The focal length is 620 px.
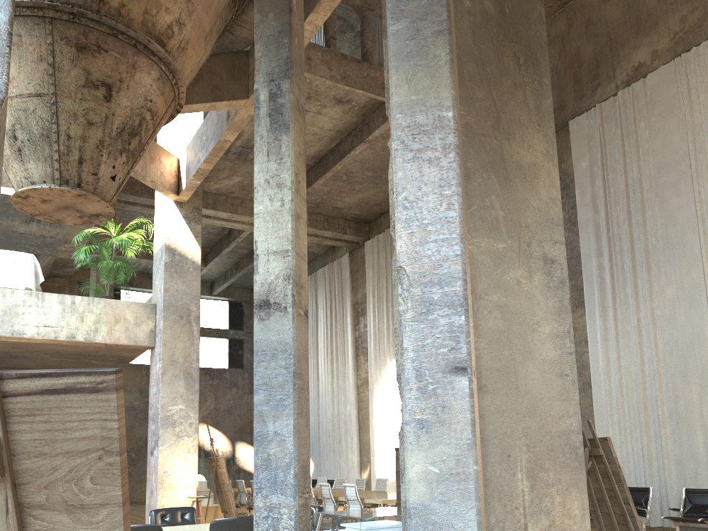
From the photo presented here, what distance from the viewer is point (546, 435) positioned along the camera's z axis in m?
3.95

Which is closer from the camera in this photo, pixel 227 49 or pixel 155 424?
pixel 227 49

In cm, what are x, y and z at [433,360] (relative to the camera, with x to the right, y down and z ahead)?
(36, 44, 282)

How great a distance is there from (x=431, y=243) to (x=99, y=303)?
8064 millimetres

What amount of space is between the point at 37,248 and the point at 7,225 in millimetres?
1323

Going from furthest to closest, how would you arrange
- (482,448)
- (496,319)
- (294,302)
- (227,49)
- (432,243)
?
(227,49)
(294,302)
(496,319)
(482,448)
(432,243)

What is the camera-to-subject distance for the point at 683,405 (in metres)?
10.9

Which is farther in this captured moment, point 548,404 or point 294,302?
point 294,302

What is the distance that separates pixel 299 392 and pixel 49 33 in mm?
3385

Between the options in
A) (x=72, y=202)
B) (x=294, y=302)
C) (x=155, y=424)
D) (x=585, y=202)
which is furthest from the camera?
(x=585, y=202)

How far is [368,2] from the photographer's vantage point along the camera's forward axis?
1399 centimetres

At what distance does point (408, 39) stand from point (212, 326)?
53301 millimetres

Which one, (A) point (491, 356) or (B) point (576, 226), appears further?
(B) point (576, 226)

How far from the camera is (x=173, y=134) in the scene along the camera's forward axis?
10796 millimetres

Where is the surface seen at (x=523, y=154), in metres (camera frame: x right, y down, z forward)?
(1.20, -0.77, 4.55)

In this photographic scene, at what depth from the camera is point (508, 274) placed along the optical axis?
4.16 metres

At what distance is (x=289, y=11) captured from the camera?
17.2 feet

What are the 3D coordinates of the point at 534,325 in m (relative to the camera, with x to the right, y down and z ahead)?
(1.21, 0.40, 4.16)

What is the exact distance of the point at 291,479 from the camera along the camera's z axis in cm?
413

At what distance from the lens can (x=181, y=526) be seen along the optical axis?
7123 millimetres

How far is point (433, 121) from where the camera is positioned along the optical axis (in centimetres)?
317

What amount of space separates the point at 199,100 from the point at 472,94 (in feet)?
14.5

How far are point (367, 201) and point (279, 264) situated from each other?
1546cm
